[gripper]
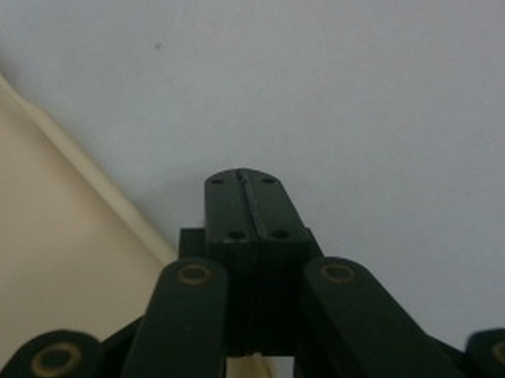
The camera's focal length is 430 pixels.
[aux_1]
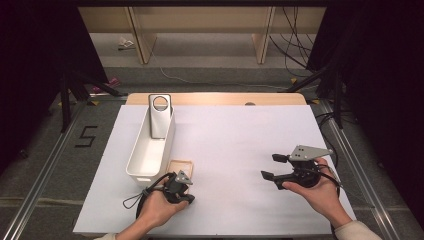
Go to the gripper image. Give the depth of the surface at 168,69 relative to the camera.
11.8 cm
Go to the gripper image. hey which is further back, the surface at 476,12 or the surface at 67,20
The surface at 476,12
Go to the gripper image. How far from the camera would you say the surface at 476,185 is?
13.4 cm
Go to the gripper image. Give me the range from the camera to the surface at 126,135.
11.1 cm
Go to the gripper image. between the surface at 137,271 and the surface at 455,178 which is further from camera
The surface at 455,178
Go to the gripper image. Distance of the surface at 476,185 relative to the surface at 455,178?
0.7 cm
